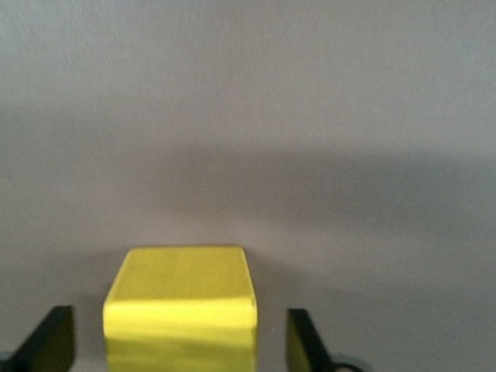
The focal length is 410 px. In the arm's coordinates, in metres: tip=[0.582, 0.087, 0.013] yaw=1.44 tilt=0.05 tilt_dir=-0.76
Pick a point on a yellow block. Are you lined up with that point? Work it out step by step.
Yellow block: pixel (181, 310)
Going straight down, the gripper lands at: (183, 323)
Error right in the picture ≈ 0.002 m
Error up in the picture ≈ 0.019 m
Picture right, in the arm's axes = (cos(yaw), sin(yaw)) = (cos(1.44), sin(1.44)) = (0.130, 0.991)
Picture up, in the arm's axes = (-sin(yaw), cos(yaw)) = (-0.991, 0.130)
Move = error right × picture right + error up × picture up = 0.002 × (0.130, 0.991) + 0.019 × (-0.991, 0.130) = (-0.019, 0.004) m
Goal = tip + move = (0.582, 0.087) + (-0.019, 0.004) = (0.563, 0.091) m
Distance to move = √((-0.019)² + 0.004²) = 0.019 m
Lined up (within 0.02 m)? 0.019 < 0.02, so yes
